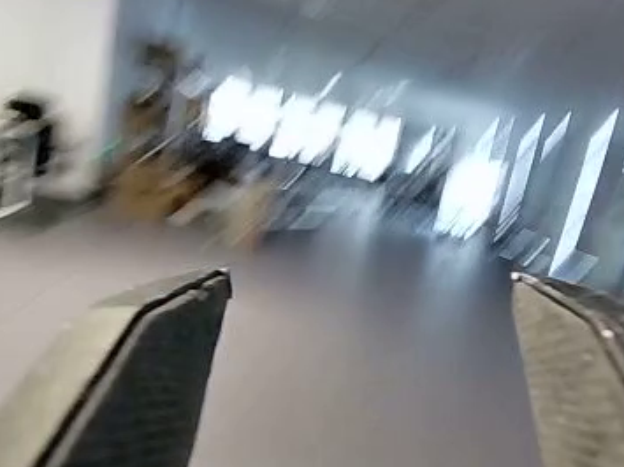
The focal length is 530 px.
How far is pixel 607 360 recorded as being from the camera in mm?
60

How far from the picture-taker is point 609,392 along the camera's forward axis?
59 millimetres

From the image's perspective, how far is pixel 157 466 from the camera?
7.3 cm

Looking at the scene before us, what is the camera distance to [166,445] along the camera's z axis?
0.246ft

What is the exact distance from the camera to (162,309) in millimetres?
76

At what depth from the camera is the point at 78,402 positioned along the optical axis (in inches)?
2.50

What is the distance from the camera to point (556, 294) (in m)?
0.078

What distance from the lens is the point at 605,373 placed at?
0.060 m

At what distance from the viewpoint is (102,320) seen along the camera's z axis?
0.074m
